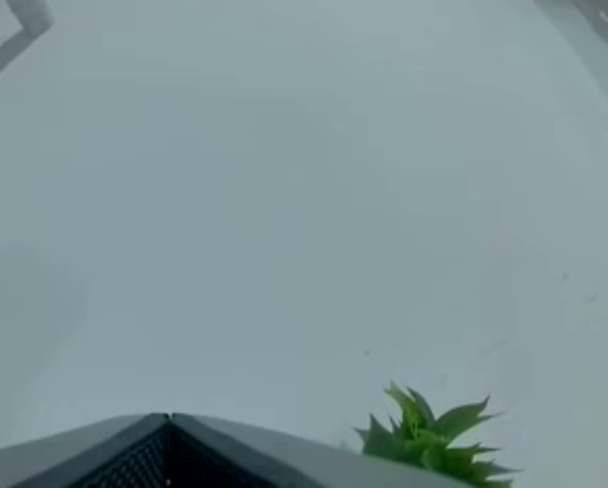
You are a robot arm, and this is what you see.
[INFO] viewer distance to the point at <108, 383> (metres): 0.373
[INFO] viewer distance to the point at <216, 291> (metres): 0.462
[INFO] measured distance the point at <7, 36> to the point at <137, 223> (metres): 0.694
